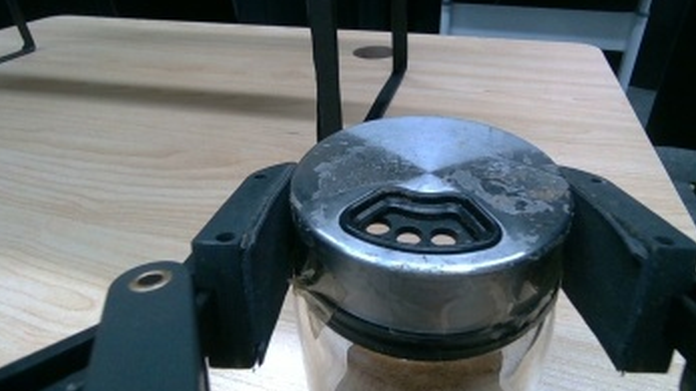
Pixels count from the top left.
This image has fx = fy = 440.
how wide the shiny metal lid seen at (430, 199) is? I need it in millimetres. 48 millimetres
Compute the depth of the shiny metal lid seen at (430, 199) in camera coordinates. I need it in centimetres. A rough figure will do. 8 centimetres
